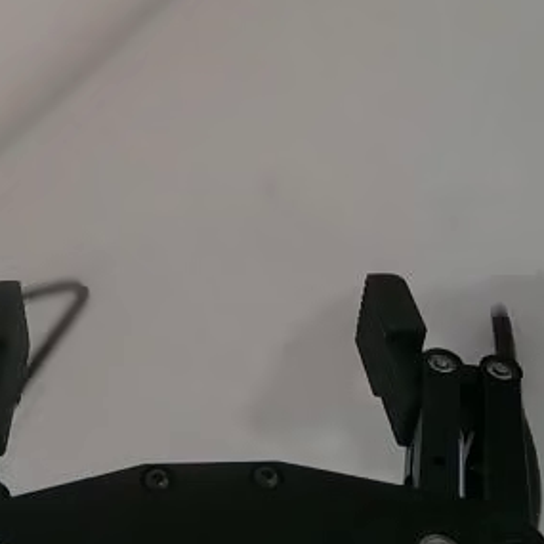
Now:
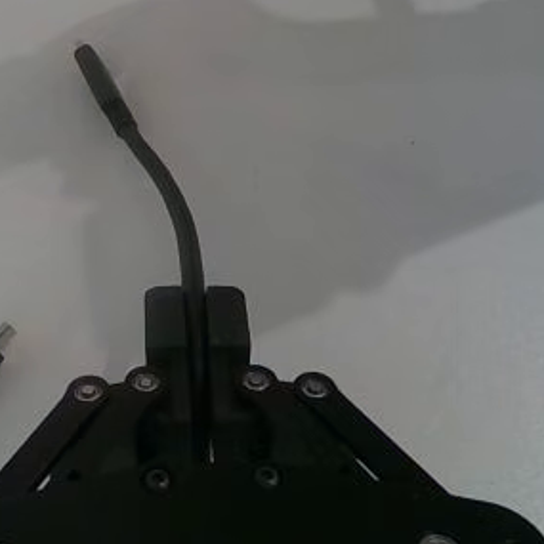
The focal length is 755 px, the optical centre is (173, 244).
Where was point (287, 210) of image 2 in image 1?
out of view
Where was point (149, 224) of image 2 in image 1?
out of view
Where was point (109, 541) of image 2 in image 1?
on the gripper
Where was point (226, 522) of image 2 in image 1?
on the gripper
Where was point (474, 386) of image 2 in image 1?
out of view
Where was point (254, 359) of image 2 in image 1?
out of view
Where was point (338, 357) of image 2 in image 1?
out of view
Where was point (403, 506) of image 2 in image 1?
on the gripper
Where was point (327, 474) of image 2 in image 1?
on the gripper
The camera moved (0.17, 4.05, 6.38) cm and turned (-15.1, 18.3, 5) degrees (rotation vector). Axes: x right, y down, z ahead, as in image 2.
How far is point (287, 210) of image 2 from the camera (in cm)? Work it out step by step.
Same point in image 1: out of view, so can't triangulate
Estimated depth ~ 20.9 cm
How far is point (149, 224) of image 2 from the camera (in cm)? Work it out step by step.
Same point in image 1: out of view, so can't triangulate
Estimated depth ~ 20.7 cm
